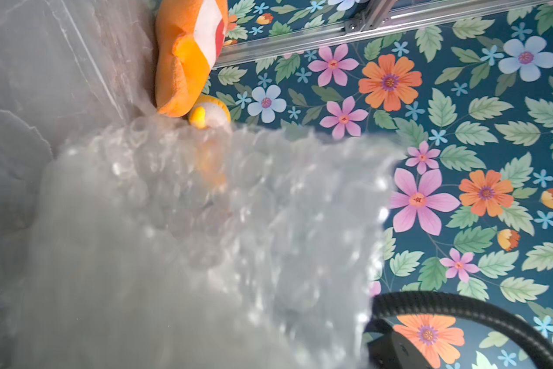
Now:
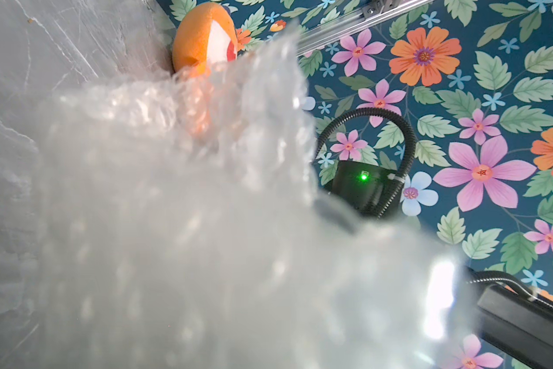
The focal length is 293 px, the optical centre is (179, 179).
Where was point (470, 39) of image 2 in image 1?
[430, 76]
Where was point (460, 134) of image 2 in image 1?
[406, 162]
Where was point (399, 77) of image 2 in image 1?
[365, 98]
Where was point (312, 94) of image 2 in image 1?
[284, 97]
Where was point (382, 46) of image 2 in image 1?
[355, 63]
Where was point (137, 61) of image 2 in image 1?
[117, 13]
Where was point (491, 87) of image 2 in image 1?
[439, 123]
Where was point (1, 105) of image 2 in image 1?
out of view
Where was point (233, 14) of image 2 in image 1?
out of view
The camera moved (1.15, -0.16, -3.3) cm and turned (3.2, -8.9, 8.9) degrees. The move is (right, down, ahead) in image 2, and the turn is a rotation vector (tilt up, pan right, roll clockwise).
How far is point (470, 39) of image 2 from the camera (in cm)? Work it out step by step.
In image 1: (430, 76)
Lens distortion: small, but non-square pixels can throw off triangulation
Estimated depth ≈ 58.3 cm
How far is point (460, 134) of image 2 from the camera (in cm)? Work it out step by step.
In image 1: (406, 162)
Lens distortion: small
With the camera's turn undone = (406, 162) rotated by (-3.2, 8.9, -8.9) degrees = (483, 133)
Parallax in x = 483 - 460 = 23 px
Pixels from centre = 483 - 179 = 304 px
Depth = (focal length · move right - pixels from centre · move ahead) / parallax = (293 · 1.15 - 304 · (-3.3)) / 23 = (336.95 - (-1003.2)) / 23 = 1340.15 / 23 = 58.3 cm
